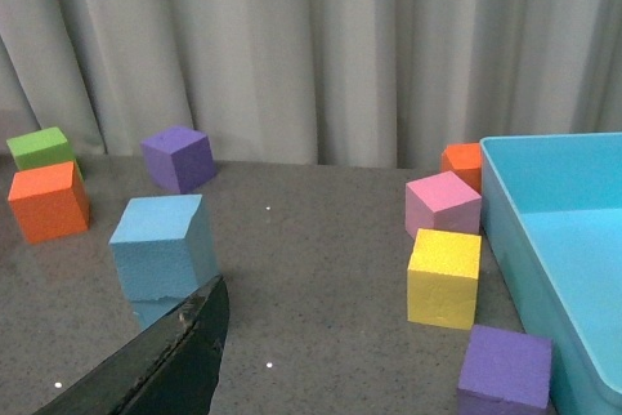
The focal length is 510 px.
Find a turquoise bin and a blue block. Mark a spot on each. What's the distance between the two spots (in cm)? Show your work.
Turquoise bin: pixel (594, 214), depth ≈ 60.4 cm
Blue block: pixel (161, 245), depth ≈ 38.4 cm
Gap in the image plane ≈ 41.4 cm
Depth gap = 60.4 - 38.4 = 22.0 cm
Straight-line distance = √(gap in the image plane² + depth gap²) = √(41.4² + 22.0²) = 46.9 cm
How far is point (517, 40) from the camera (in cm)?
67.8
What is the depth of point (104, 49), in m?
0.626
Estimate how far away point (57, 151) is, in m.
0.641
